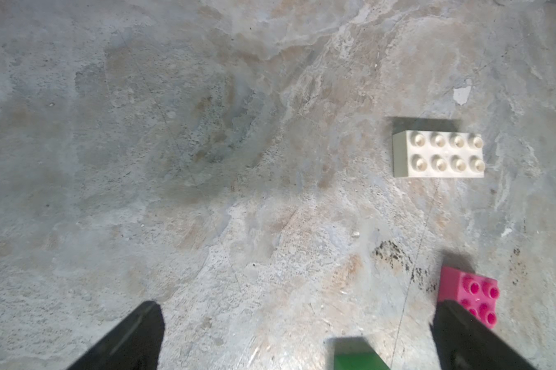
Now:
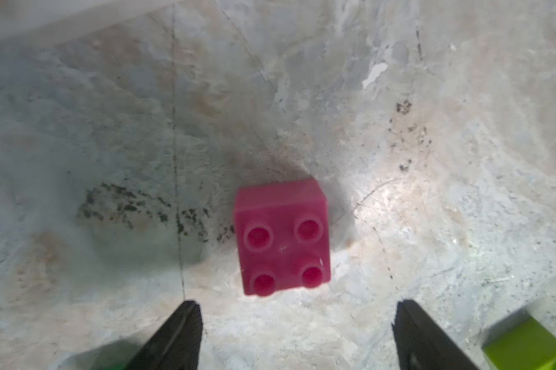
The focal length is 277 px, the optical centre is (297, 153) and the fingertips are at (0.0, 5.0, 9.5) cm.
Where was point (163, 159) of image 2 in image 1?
[416, 239]
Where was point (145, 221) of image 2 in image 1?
[399, 266]
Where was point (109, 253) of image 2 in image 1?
[377, 277]
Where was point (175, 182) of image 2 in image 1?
[417, 252]
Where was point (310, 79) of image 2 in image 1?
[481, 225]
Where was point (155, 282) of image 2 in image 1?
[391, 304]
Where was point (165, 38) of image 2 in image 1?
[433, 189]
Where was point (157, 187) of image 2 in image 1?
[410, 251]
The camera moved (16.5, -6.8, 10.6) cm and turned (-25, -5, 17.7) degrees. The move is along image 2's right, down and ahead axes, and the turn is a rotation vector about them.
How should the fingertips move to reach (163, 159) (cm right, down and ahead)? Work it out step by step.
Same point in image 1: (416, 239)
Lens distortion: small
With the camera's turn undone = (416, 239) rotated by (25, 5, -17.7) degrees = (447, 73)
Shift in x = 447 − 163 = 284 px
Pixels from centre = 447 − 297 = 150 px
Depth = (focal length × move right − pixels from centre × move ahead) ÷ shift = (277 × 16.5 − 150 × 10.6) ÷ 284 = (4570.5 − 1590) ÷ 284 = 2980.5 ÷ 284 = 10.5 cm
Right of the camera = (x − centre x) × depth ÷ focal length = (163 − 297) × 10.5 ÷ 277 = -5.1 cm
Down from the camera = (y − centre y) × depth ÷ focal length = (159 − 153) × 10.5 ÷ 277 = 0.2 cm
Offset = (right, down, depth) − fingertips = (-5.1, 0.2, 10.5) − (0.0, 5.0, 9.5) = (-5.1, -4.8, 1.0) cm
Between the fingers? no
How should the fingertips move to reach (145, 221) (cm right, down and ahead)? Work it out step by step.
Same point in image 1: (399, 266)
Lens distortion: small
With the camera's turn undone = (399, 266) rotated by (25, 5, -17.7) degrees = (432, 104)
Shift in x = 432 − 145 = 287 px
Pixels from centre = 432 − 297 = 135 px
Depth = (focal length × move right − pixels from centre × move ahead) ÷ shift = (277 × 16.5 − 135 × 10.6) ÷ 287 = (4570.5 − 1431) ÷ 287 = 3139.5 ÷ 287 = 10.9 cm
Right of the camera ≈ -6.0 cm
Down from the camera ≈ 2.5 cm
Offset = (right, down, depth) − fingertips = (-6.0, 2.5, 10.9) − (0.0, 5.0, 9.5) = (-6.0, -2.5, 1.4) cm
Between the fingers? no
